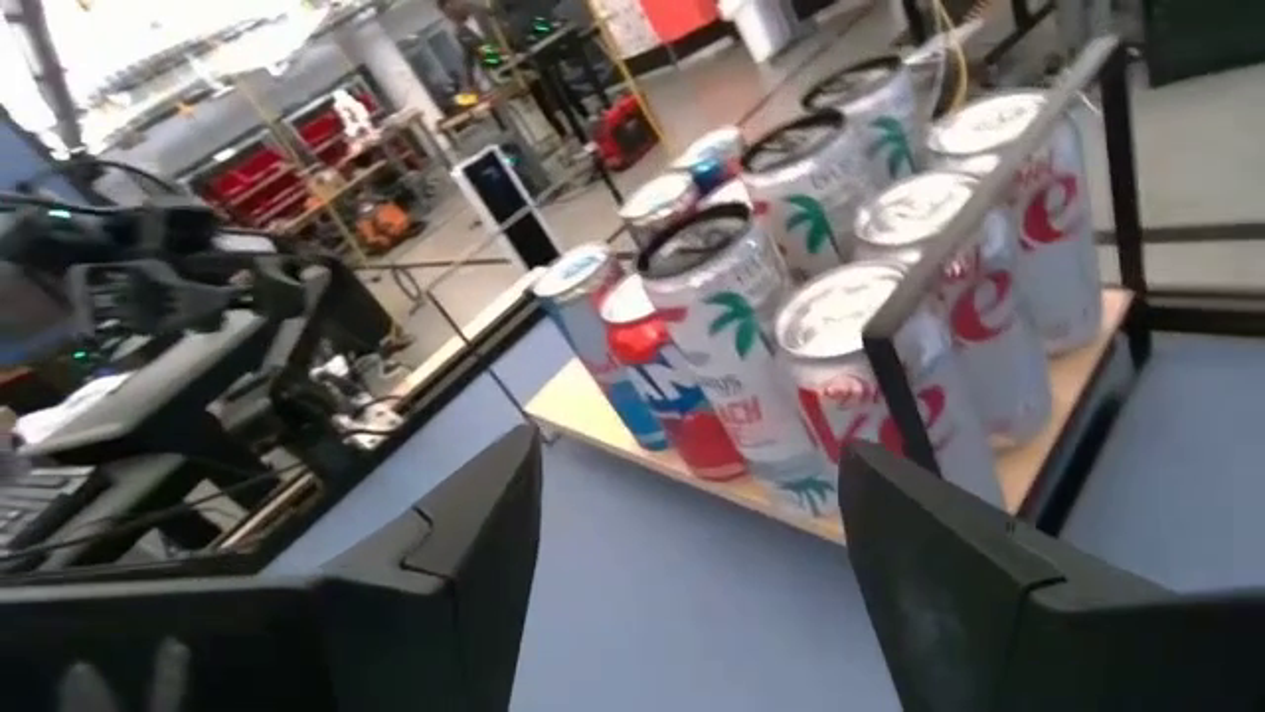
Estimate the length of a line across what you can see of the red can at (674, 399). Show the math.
True size ≈ 12.1 cm
Endpoints: (611, 290), (720, 478)
Size in pixels = √((720 - 611)² + (478 - 290)²) = 217 px
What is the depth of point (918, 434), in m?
0.221
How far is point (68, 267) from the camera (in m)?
0.517
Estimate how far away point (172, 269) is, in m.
0.548
